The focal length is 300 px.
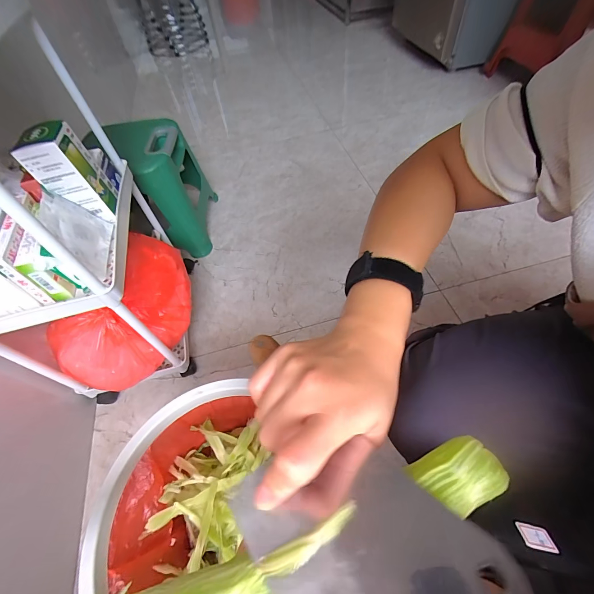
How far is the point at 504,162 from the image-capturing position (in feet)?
0.750

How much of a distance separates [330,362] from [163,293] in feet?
1.404

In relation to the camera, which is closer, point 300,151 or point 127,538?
point 127,538

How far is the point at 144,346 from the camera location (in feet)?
1.702

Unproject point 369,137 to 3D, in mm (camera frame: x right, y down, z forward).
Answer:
(259, -572, 1083)

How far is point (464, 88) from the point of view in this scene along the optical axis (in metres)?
1.151

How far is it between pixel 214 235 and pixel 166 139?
264 mm

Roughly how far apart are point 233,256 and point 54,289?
1.514 feet

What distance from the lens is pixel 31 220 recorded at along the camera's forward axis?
11.53 inches

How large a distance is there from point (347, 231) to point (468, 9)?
903 millimetres

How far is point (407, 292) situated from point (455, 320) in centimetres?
50.8

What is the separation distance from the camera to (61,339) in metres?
0.481

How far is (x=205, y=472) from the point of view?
0.375 metres

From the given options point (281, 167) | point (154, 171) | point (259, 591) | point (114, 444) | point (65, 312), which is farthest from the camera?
point (281, 167)

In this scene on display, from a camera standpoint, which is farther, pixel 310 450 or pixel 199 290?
pixel 199 290

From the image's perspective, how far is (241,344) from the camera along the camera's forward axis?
0.672 meters

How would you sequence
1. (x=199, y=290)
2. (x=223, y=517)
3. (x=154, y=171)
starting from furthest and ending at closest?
1. (x=199, y=290)
2. (x=154, y=171)
3. (x=223, y=517)

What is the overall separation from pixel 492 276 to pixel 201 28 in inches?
97.94

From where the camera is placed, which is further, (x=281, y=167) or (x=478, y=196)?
(x=281, y=167)

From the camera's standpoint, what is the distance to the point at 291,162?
1129mm

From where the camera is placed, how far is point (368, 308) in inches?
8.77

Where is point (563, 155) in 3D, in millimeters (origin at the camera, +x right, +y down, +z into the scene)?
(181, -96, 206)

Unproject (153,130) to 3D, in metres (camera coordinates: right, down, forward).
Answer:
(-0.358, -0.414, 0.752)
